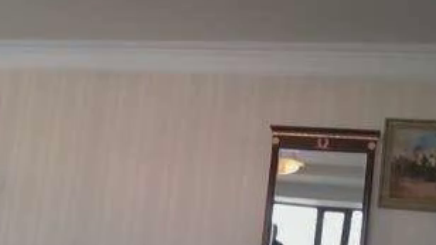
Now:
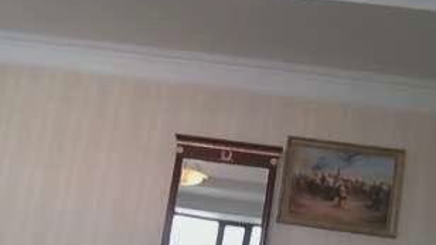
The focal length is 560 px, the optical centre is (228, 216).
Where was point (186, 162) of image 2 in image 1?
[282, 152]
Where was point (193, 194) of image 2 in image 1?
[292, 183]
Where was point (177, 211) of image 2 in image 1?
[277, 200]
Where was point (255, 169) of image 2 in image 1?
[353, 154]
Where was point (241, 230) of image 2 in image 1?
[342, 216]
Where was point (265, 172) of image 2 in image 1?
[363, 156]
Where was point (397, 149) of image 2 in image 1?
out of view
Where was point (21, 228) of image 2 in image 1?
[130, 226]
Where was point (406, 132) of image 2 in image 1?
out of view
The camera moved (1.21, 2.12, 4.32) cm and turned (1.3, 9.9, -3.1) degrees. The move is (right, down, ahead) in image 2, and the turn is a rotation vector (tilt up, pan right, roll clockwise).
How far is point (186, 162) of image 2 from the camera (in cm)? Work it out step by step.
Same point in image 1: (282, 152)
Lens distortion: small
Corrected for the turn = (282, 152) rotated by (-1.3, -9.9, 3.1) degrees = (188, 165)
Parallax in y = 165 - 162 = 3 px, too small to triangulate
Estimated depth ≈ 381.3 cm
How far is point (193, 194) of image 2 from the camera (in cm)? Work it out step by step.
Same point in image 1: (292, 183)
Lens distortion: small
Corrected for the turn = (292, 183) rotated by (-1.3, -9.9, 3.1) degrees = (196, 197)
Parallax in x = 196 - 193 = 3 px, too small to triangulate
Estimated depth ≈ 378.4 cm
